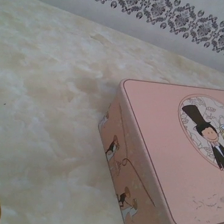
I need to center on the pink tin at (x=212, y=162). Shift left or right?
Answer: The answer is right.
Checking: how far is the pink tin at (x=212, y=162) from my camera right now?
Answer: Its depth is about 0.26 metres.
